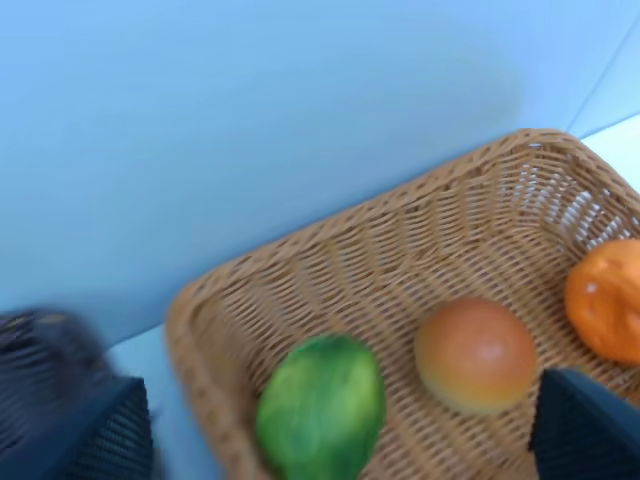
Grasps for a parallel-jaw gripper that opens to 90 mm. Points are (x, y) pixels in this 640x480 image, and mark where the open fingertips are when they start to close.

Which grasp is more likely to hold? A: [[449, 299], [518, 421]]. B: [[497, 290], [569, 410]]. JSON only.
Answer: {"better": "A", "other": "slips"}

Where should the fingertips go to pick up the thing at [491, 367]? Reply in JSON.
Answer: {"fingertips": [[405, 317], [539, 410]]}

